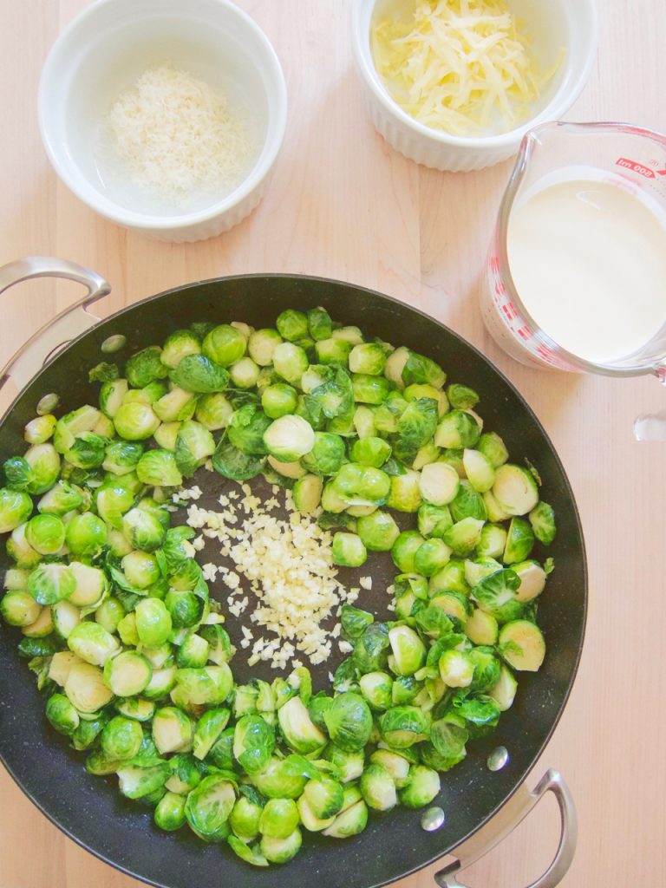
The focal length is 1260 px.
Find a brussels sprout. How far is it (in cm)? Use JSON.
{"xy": [211, 808], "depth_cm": 59.8}
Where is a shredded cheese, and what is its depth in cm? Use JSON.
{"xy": [178, 136], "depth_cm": 60.4}
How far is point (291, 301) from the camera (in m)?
0.618
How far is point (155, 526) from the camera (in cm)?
61.7
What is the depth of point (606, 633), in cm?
63.9
